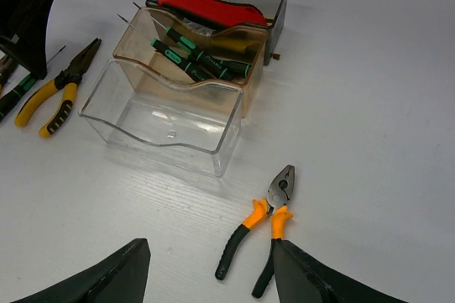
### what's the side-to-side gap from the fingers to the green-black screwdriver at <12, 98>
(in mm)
left 262

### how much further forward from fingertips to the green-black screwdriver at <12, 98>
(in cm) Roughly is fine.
30

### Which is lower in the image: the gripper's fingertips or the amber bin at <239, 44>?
the gripper's fingertips

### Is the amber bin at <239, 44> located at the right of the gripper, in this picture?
yep

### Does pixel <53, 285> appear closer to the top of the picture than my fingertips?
nope

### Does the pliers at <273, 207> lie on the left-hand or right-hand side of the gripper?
right

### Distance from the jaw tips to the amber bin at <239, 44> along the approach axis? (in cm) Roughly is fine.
32

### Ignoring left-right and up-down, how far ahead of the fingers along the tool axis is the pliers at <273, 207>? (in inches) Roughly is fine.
5

